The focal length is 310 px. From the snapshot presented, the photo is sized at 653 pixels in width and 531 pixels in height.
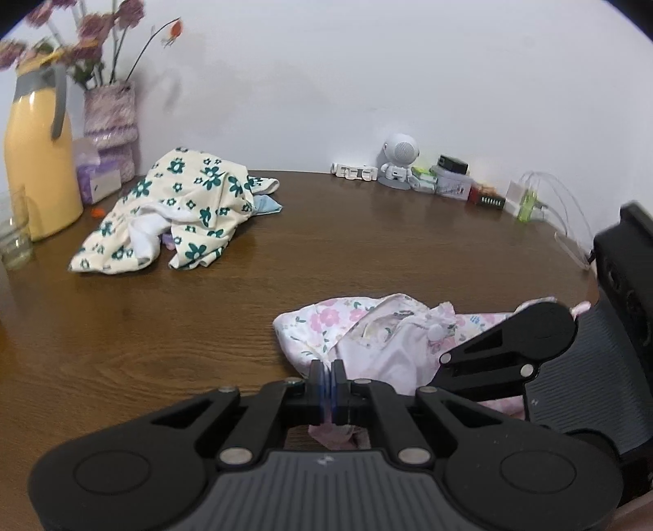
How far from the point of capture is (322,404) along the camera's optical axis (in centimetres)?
10.9

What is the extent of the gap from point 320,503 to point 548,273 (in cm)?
58.0

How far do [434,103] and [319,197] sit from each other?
42.8 cm

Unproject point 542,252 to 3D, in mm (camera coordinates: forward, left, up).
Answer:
(527, -461, 94)

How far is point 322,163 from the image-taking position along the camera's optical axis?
27.44 inches

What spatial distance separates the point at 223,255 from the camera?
1.149 feet

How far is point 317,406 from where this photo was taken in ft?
0.34

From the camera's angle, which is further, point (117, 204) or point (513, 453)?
point (117, 204)

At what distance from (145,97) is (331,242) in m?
0.60

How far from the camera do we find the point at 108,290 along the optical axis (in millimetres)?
270

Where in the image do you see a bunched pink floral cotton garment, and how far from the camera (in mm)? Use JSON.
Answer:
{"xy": [367, 339], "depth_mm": 193}

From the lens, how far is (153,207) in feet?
1.06

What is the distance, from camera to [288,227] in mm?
430

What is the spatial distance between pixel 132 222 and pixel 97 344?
0.566 feet

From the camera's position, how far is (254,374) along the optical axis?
0.731ft

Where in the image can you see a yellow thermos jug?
(36,159)

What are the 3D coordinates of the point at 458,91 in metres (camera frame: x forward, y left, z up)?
(0.605, -0.344, 0.535)

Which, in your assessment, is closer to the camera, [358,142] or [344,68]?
[344,68]

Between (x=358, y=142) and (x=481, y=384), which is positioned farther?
(x=358, y=142)
